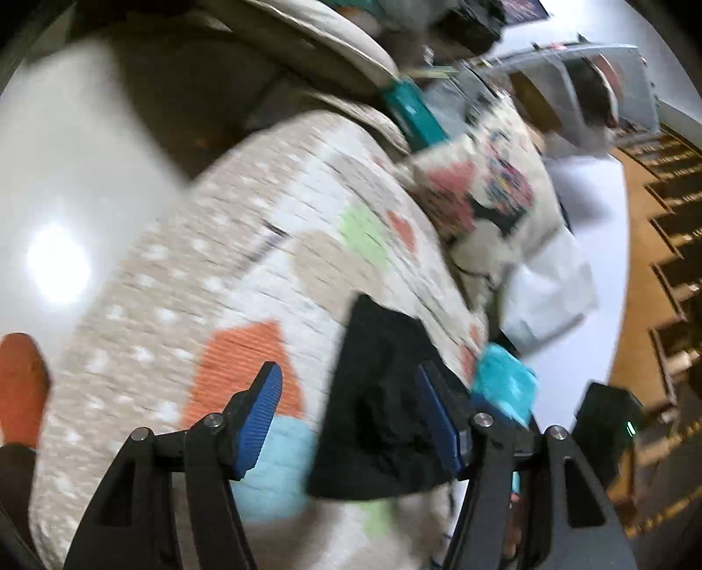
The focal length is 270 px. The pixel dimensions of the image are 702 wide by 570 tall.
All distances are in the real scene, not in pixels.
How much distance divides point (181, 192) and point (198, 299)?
47.0 cm

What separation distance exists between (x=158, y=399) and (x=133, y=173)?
20.75 inches

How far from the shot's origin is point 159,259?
0.527ft

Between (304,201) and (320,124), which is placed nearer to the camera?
(304,201)

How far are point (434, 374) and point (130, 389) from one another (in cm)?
16.4

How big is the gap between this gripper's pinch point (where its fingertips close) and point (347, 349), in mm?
105

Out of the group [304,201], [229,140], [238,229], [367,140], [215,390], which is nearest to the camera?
[215,390]

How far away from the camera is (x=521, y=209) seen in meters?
0.471

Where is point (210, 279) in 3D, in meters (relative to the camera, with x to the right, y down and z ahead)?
(-0.097, -0.011, 0.170)

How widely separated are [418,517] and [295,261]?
36.3cm

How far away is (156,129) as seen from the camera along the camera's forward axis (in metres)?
0.420

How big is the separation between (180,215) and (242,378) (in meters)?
0.146

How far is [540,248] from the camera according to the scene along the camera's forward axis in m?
0.605

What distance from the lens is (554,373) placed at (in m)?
0.657

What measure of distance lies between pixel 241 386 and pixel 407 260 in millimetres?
300

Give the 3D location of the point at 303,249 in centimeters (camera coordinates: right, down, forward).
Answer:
(-4.0, -4.0, 23.3)

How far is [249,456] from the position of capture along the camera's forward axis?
0.233 ft

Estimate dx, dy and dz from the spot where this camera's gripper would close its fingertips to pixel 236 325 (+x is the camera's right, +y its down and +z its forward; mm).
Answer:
(-76, -14, 39)

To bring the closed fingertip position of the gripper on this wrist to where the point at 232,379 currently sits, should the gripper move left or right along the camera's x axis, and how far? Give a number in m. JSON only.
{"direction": "left", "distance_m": 0.074}

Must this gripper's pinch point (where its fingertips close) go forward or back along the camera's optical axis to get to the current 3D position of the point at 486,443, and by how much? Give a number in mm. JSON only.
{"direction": "back", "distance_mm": 68}

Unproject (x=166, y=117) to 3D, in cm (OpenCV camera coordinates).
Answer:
(-45.1, -43.8, 43.8)

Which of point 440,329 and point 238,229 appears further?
point 440,329

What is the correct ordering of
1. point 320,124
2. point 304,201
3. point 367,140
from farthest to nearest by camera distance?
point 367,140 > point 320,124 > point 304,201

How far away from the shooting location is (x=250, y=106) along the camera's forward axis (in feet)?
1.600

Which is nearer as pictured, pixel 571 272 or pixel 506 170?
pixel 506 170

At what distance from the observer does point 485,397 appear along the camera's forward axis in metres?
0.467

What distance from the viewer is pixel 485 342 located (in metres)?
0.680
